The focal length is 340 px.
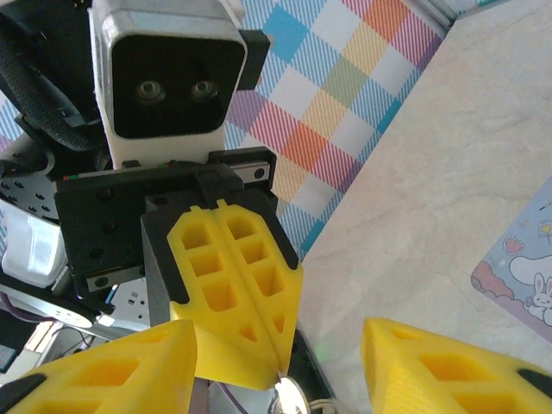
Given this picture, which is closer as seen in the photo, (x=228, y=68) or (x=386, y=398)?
(x=386, y=398)

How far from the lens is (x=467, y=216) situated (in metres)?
0.450

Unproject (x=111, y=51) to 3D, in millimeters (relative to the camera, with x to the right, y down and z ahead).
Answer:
(-46, -45, 96)

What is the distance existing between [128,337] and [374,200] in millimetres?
625

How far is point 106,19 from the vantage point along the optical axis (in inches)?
3.81

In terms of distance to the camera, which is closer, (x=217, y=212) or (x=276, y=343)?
(x=276, y=343)

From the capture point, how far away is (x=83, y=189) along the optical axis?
4.77 inches

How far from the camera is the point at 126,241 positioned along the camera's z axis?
0.475ft

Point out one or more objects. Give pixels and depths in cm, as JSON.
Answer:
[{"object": "shiny key", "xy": [291, 396], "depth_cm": 53.4}, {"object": "tin", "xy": [518, 275], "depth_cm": 28.0}]

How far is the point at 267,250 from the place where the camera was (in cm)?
12.7

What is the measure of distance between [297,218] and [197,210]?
2.370ft

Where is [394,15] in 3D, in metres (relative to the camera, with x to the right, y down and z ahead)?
(0.282, -0.442, 0.771)

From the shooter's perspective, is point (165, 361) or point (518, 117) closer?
point (165, 361)

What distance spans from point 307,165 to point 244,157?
65.8cm

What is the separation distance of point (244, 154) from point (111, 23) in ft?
0.276

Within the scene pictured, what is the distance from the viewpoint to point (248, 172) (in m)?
0.172

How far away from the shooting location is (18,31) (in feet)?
0.484

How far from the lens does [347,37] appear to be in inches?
29.93
